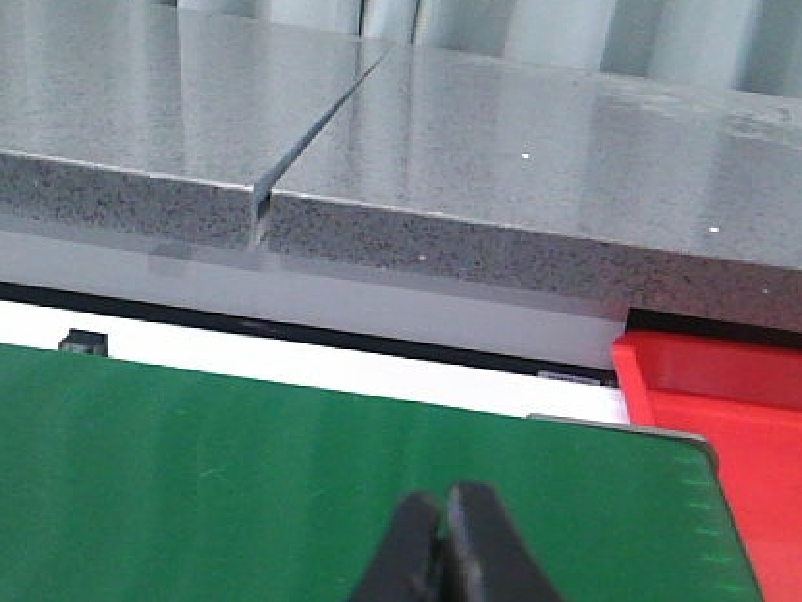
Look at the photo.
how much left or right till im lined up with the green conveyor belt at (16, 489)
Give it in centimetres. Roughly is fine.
left 14
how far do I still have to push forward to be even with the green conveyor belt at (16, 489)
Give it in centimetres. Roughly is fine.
17
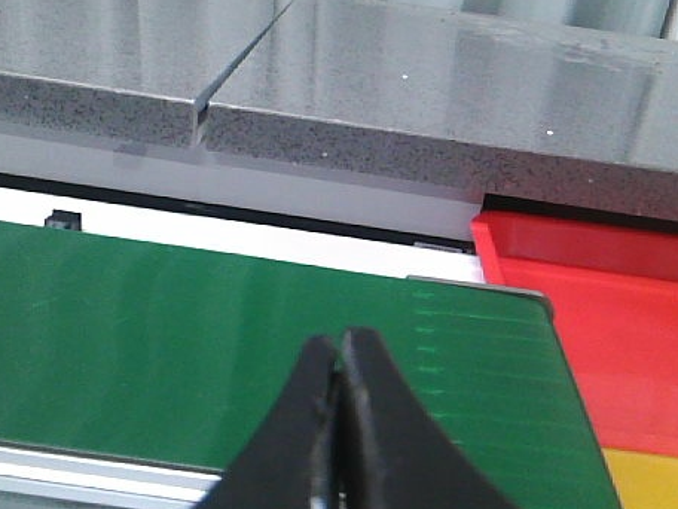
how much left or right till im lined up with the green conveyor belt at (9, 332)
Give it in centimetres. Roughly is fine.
left 14
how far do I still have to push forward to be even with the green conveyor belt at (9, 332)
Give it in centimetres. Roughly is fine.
17
